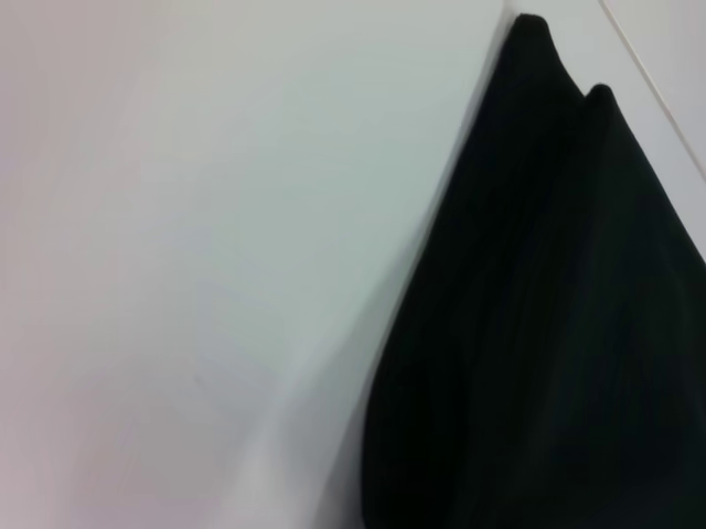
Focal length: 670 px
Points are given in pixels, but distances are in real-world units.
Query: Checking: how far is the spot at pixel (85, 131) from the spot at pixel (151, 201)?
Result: 2.1 cm
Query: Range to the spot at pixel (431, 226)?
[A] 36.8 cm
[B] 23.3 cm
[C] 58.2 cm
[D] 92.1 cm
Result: B
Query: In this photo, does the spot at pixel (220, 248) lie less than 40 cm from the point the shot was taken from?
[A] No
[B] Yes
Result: B
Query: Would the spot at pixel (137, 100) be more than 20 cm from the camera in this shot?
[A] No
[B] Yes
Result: A
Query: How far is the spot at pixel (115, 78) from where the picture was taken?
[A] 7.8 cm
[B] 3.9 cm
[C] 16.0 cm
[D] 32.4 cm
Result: C
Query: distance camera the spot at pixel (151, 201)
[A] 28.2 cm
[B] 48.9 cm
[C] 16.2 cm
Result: C
